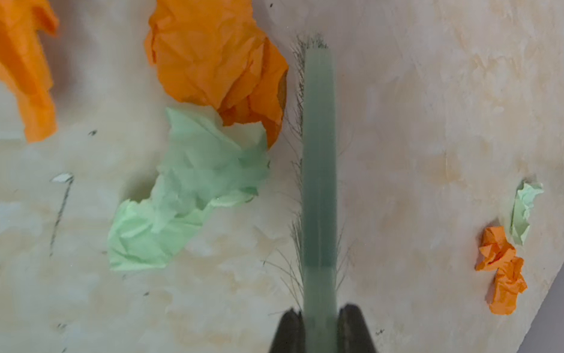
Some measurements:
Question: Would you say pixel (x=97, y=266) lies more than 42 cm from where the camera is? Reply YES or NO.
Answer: NO.

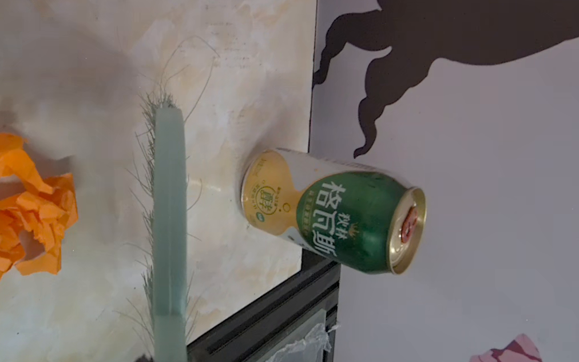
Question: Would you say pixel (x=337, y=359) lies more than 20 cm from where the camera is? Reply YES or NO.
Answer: YES.

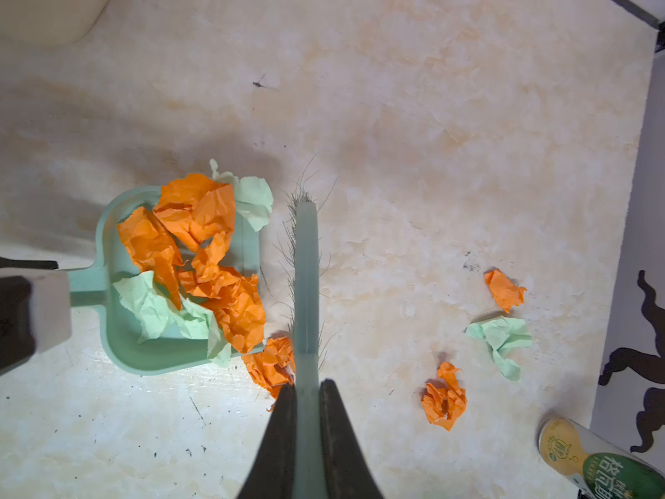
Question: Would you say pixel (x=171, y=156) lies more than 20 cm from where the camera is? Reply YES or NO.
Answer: YES.

